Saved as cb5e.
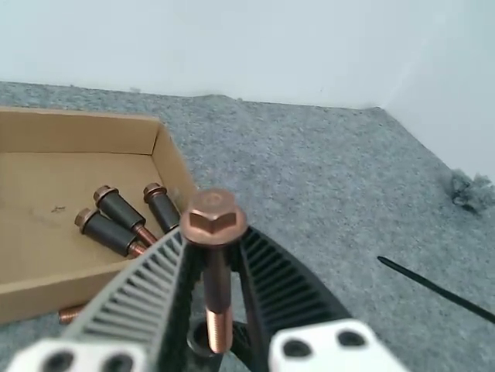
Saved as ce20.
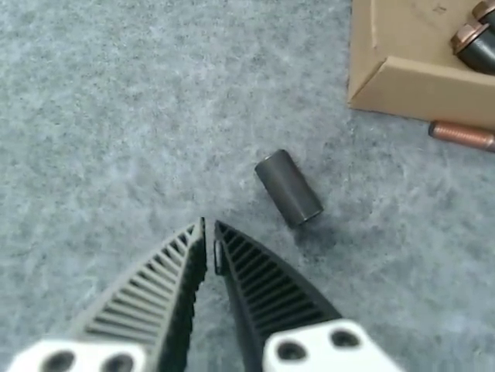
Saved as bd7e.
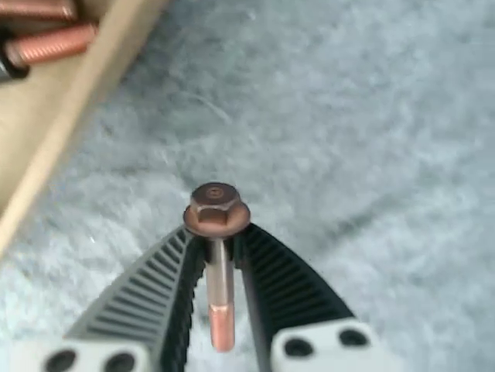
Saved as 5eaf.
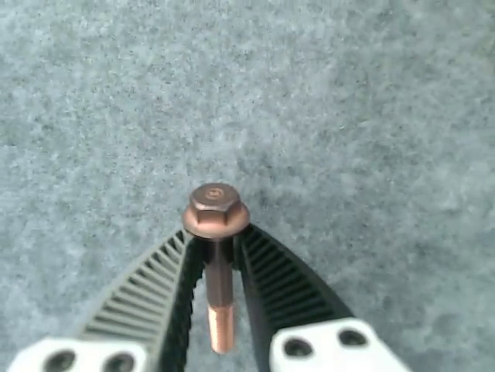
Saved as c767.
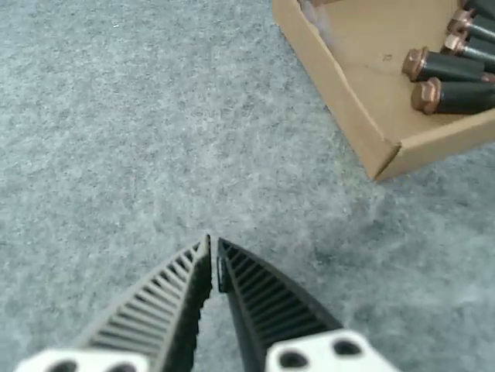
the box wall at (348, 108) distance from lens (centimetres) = 21.1
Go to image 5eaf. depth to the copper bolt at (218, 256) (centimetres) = 11.5
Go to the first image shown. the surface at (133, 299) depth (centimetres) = 8.6
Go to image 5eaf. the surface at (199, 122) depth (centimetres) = 15.3
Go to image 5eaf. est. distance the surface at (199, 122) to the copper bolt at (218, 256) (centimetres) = 6.5
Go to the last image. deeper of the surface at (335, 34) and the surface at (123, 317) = surface at (335, 34)
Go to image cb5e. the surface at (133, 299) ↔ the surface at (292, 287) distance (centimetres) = 4.0
